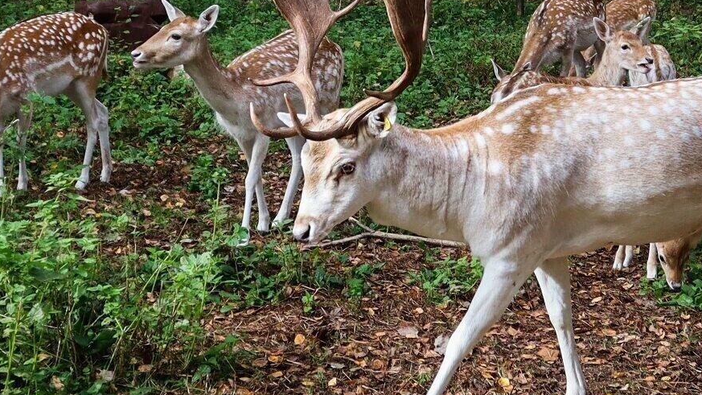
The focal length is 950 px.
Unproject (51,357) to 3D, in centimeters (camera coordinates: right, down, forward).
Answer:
(-138, 74, 442)

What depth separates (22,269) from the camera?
434 centimetres

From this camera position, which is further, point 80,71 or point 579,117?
point 80,71

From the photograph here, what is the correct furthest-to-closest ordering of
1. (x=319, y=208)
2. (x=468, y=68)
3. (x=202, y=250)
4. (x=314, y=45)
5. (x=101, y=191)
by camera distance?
(x=468, y=68) → (x=101, y=191) → (x=202, y=250) → (x=314, y=45) → (x=319, y=208)

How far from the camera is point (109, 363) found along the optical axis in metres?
4.54

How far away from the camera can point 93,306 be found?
15.5ft

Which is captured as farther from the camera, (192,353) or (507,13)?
(507,13)

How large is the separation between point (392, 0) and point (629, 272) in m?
3.10

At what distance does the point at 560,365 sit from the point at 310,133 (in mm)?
2113

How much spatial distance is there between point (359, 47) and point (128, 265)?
20.8 feet

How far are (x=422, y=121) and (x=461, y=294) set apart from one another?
3.02 metres

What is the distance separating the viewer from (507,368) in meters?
5.13

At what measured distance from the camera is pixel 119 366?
180 inches

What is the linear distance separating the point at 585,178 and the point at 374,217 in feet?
3.16

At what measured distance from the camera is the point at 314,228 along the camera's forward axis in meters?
4.10

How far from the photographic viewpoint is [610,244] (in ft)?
14.7

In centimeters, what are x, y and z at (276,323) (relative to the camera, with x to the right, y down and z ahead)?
(-44, 74, 560)

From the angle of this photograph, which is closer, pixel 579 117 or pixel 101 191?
pixel 579 117

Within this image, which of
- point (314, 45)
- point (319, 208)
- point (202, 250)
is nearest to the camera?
point (319, 208)

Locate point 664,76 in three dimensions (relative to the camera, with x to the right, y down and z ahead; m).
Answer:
(2.50, -0.97, 7.52)

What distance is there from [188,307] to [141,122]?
15.7 feet

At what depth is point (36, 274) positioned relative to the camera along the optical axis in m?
4.33

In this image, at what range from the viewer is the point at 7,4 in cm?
1237
